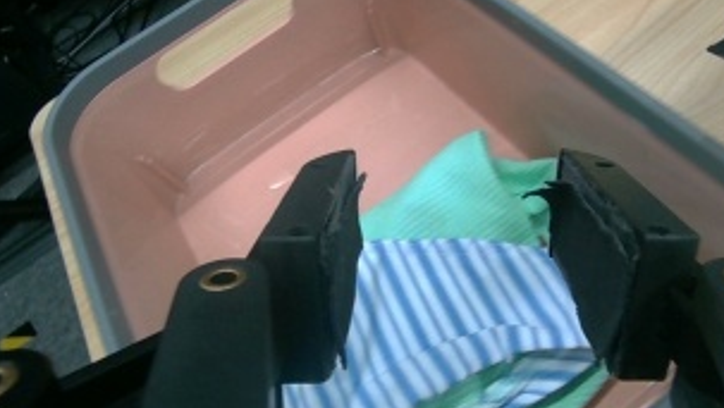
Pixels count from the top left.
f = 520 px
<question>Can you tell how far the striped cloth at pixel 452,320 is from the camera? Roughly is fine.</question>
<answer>8 in</answer>
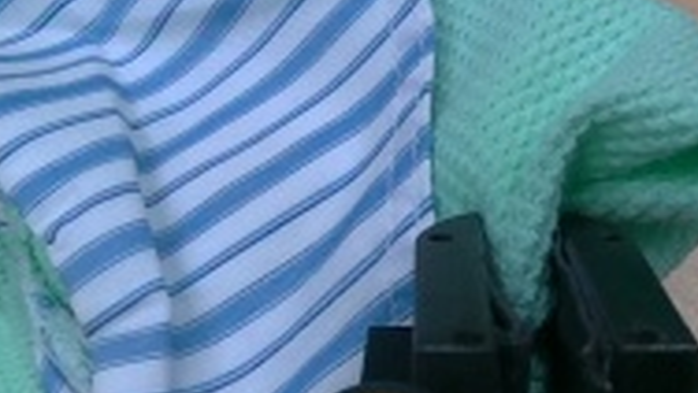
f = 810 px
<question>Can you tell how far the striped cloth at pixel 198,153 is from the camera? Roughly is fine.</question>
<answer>5 in</answer>
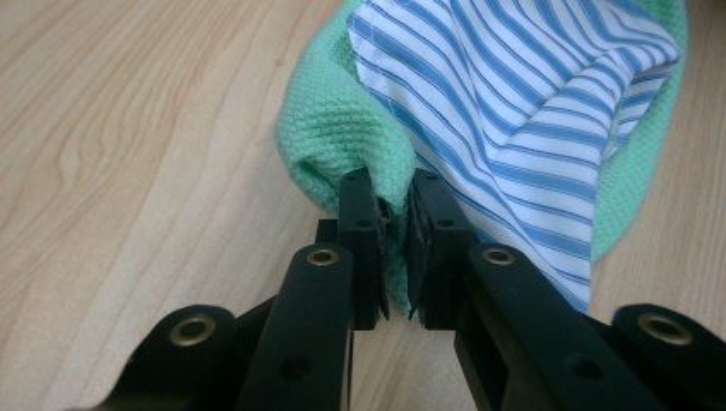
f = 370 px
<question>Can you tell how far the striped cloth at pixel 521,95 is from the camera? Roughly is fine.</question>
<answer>5 in</answer>
